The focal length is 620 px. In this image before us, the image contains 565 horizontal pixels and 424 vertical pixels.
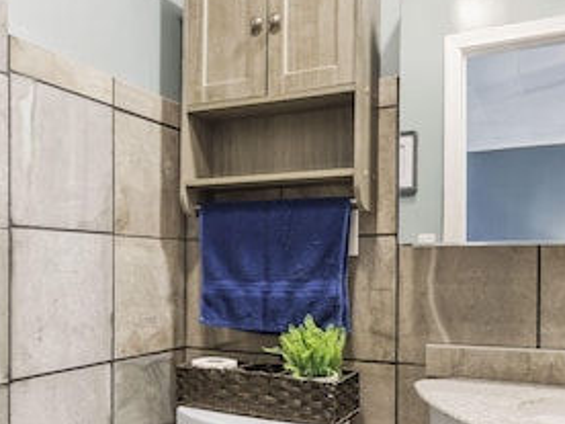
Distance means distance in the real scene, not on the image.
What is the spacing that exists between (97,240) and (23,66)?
420mm

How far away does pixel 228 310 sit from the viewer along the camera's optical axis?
1.67 metres

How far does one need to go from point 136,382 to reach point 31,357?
14.9 inches

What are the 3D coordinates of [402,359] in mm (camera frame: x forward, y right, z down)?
(1571, 302, 379)

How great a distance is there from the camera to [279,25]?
1642 millimetres

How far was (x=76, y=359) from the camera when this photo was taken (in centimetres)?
138

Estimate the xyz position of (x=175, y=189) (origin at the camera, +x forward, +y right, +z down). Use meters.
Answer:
(1.79, -0.31, -0.06)

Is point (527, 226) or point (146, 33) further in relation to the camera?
point (146, 33)

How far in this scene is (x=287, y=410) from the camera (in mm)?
1425

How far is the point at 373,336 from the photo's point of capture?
1605 millimetres

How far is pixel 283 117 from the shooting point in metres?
1.77

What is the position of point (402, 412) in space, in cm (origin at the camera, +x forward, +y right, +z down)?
(156, 30, 51)

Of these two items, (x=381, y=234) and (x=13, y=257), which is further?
(x=381, y=234)

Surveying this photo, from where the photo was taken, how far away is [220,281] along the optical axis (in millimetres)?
1685

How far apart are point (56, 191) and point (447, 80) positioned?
0.97m

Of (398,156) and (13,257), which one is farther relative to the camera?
(398,156)

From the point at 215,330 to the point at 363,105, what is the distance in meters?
0.75

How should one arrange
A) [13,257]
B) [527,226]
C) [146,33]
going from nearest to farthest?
[13,257] < [527,226] < [146,33]

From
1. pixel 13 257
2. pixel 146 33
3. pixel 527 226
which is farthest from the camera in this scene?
pixel 146 33

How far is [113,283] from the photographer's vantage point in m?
1.52

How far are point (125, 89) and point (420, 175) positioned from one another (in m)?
0.78

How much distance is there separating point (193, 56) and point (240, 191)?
0.39 metres

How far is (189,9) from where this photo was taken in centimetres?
174
